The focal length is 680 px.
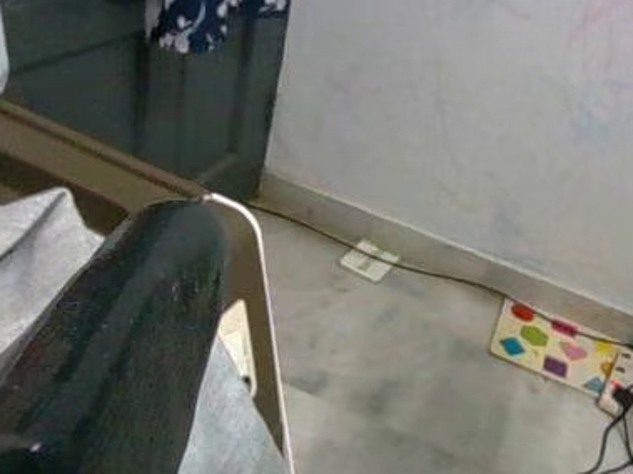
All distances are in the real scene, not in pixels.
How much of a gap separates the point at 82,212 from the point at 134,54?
2.277 ft

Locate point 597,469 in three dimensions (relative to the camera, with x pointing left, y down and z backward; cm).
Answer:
(-44.2, 36.9, -103.8)

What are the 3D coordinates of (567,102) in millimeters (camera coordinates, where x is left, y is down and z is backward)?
(-443, -237, -1151)

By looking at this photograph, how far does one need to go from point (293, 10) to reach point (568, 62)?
514 millimetres

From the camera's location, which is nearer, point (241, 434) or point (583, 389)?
point (241, 434)

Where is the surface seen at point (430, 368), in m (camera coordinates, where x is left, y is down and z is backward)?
(-0.197, 0.227, -1.168)

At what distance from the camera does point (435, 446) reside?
1.032 m

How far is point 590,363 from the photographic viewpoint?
123.1 centimetres

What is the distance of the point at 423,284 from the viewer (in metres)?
1.352

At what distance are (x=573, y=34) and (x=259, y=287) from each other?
0.977 metres

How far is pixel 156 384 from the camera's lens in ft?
0.252

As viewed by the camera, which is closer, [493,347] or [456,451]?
[456,451]

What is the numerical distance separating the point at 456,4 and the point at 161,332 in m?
1.182

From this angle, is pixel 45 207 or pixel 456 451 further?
pixel 456 451

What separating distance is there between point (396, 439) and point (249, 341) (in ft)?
2.544

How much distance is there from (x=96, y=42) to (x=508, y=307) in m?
0.889

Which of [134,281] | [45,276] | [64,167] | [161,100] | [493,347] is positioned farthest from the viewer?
[493,347]

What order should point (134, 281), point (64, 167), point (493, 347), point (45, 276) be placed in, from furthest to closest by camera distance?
point (493, 347), point (64, 167), point (45, 276), point (134, 281)

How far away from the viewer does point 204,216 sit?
0.322 ft

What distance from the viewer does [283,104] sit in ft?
4.441

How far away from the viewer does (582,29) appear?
109.3 centimetres

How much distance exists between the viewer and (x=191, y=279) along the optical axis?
87mm

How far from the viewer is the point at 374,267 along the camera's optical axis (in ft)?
4.453
